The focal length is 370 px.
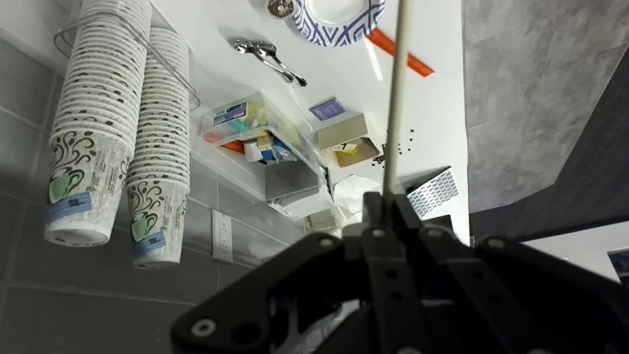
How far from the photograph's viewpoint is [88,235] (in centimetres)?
39.3

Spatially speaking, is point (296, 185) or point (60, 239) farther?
point (296, 185)

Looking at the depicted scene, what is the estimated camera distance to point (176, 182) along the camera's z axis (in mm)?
530

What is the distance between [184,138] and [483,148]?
110.82 inches

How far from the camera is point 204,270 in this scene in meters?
0.740

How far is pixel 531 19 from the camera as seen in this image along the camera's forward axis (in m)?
1.812

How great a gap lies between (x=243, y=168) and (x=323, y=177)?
0.227 metres

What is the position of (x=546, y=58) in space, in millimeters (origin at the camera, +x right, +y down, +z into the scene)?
(1304, -663, 2072)

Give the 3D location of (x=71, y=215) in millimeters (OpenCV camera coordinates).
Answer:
(-246, 40, 377)

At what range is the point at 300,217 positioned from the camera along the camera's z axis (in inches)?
45.76

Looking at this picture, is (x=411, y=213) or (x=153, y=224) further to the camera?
(x=153, y=224)

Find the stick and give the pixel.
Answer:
(398, 86)

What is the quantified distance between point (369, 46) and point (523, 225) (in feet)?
16.573

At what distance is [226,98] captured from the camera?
800 millimetres

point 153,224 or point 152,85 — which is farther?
point 152,85

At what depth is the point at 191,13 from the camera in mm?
601

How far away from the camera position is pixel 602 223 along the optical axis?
16.757 feet

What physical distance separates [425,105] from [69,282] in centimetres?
79.6
